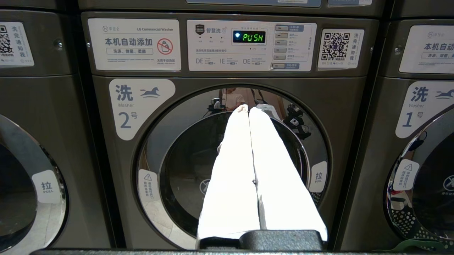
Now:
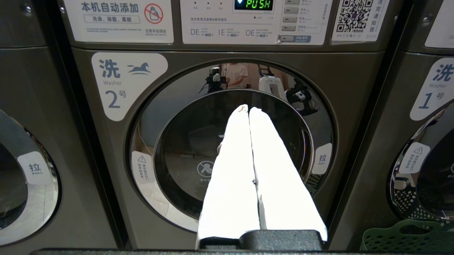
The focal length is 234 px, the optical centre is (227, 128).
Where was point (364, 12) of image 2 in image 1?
[343, 43]
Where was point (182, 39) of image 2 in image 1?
[188, 67]
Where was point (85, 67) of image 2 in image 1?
[102, 91]
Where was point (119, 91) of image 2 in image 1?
[131, 112]
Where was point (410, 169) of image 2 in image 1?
[403, 186]
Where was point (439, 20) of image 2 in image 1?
[407, 50]
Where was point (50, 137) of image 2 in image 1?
[64, 156]
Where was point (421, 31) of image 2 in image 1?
[395, 59]
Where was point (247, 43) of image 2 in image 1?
[244, 70]
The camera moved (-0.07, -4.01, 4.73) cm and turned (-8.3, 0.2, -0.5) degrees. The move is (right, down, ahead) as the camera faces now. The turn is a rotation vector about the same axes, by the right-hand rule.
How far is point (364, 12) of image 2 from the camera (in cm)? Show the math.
In image 1: (343, 43)
Lens distortion: small
With the camera's turn undone = (343, 43) rotated by (8.3, -0.2, 0.5) degrees = (351, 4)
Shift in x = 351 - 364 = -13 px
Pixels from centre = 351 - 227 = 124 px
Depth = (focal length * move right - pixels from centre * move ahead) / shift = (234 * (-0.07) - 124 * 4.73) / (-13) = (-16.38 - 586.52) / (-13) = -602.9 / (-13) = 46.4 cm
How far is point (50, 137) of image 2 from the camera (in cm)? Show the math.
In image 1: (64, 156)
Lens distortion: small
With the camera's turn undone = (64, 156) rotated by (8.3, -0.2, 0.5) degrees = (64, 121)
Shift in y = 121 - 137 = -16 px
Pixels from centre = 121 - 128 = -7 px
Depth = (focal length * move down - pixels from centre * move ahead) / shift = (234 * (-4.01) - (-7) * 4.73) / (-16) = (-938.34 - (-33.11)) / (-16) = -905.23 / (-16) = 56.6 cm
